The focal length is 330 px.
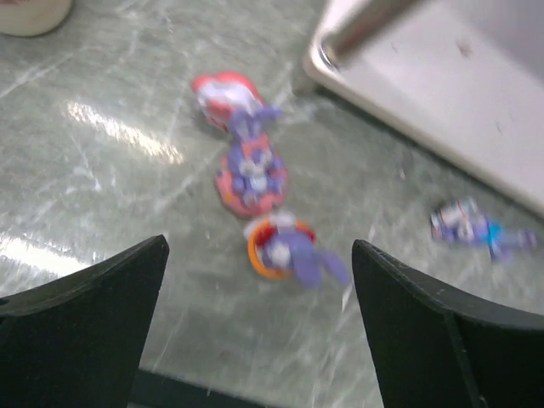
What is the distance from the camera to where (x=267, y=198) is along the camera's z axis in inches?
10.96

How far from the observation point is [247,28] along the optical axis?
0.296 meters

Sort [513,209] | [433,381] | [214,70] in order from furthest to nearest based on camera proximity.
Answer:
[513,209] → [214,70] → [433,381]

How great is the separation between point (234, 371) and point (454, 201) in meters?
0.292

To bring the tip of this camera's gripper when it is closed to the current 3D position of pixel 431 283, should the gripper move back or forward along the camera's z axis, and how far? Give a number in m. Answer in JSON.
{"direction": "back", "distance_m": 0.056}

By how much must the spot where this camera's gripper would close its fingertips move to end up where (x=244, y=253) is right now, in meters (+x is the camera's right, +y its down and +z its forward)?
(-0.017, 0.024, 0.144)

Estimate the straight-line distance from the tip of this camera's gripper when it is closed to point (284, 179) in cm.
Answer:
13.5

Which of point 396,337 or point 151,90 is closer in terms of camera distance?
point 396,337

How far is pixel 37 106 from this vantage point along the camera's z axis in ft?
0.800

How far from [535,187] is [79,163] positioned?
0.410 m

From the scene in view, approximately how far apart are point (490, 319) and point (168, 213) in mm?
246

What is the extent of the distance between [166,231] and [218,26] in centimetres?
18.2

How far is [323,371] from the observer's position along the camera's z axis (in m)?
0.317

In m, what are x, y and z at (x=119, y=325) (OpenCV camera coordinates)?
(-0.049, 0.038, 0.106)

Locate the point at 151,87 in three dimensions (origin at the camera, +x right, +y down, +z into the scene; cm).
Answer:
(-9.7, -9.7, 26.9)

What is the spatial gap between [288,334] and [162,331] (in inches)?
4.39

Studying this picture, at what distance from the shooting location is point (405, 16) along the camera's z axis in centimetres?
18.5

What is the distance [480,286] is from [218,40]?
38.5 cm

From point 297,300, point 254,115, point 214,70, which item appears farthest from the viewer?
point 297,300

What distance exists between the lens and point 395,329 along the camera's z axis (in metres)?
0.095

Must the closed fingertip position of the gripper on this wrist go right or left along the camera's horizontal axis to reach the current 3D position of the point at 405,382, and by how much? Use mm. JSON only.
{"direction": "right", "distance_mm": 42}

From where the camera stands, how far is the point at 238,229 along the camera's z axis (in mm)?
292

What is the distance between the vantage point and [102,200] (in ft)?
0.844

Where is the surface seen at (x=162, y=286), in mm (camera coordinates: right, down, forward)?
(-88, 66, 271)

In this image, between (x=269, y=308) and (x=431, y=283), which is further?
(x=269, y=308)

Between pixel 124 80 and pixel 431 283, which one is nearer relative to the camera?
pixel 431 283

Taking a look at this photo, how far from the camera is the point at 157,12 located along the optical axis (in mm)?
271
